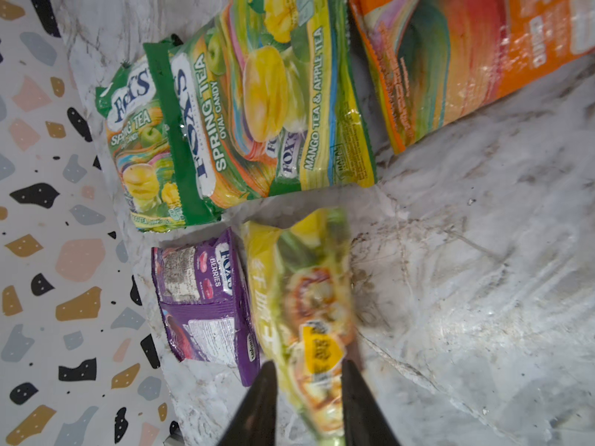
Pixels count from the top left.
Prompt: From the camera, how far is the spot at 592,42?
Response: 0.091m

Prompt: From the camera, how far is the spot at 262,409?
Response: 0.069m

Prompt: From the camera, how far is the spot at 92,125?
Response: 0.347m

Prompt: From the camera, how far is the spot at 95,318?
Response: 0.381m

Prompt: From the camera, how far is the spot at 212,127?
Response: 0.181m

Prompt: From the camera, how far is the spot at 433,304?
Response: 0.156m

